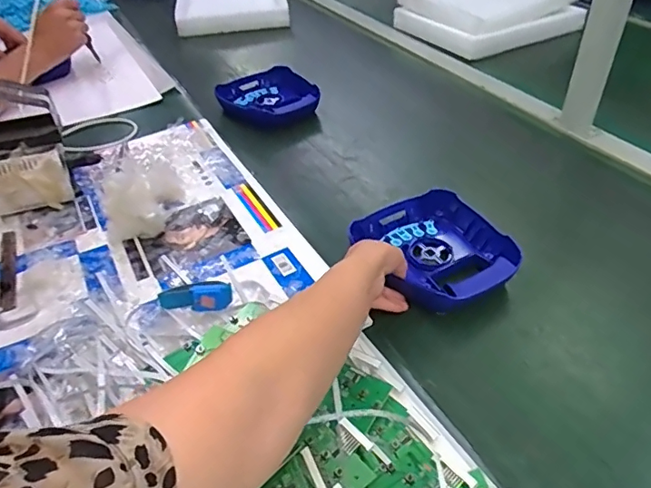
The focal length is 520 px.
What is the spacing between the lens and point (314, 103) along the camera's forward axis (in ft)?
3.139

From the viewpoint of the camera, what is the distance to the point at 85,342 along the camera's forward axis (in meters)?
0.561

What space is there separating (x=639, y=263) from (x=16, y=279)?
901 mm

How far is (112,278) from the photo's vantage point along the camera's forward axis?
65.0 cm

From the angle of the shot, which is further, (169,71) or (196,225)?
(169,71)

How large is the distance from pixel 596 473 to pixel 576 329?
47.4 cm

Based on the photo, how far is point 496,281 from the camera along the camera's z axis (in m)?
0.575

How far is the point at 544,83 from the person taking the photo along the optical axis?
1.229m

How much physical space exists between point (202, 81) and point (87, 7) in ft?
2.195

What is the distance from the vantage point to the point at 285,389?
0.311 m

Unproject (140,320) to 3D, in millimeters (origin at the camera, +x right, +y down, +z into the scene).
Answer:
(-207, 86, 582)

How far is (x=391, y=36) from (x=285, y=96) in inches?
17.43

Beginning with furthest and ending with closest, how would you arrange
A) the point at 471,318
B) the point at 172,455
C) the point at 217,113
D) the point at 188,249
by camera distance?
the point at 217,113
the point at 188,249
the point at 471,318
the point at 172,455

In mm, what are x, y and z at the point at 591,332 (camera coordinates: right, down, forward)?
(450, 150, 867)

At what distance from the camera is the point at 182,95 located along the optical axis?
1.036m

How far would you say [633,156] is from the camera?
2.722 ft

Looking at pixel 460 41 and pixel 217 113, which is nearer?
pixel 217 113

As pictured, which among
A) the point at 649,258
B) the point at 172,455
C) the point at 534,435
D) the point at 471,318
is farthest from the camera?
the point at 649,258

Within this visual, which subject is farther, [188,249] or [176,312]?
[188,249]

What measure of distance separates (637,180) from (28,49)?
3.641ft

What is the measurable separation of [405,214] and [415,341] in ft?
0.621

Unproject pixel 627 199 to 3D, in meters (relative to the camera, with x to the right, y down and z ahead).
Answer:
(0.484, -0.072, 0.819)

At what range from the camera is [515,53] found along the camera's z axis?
3.863ft
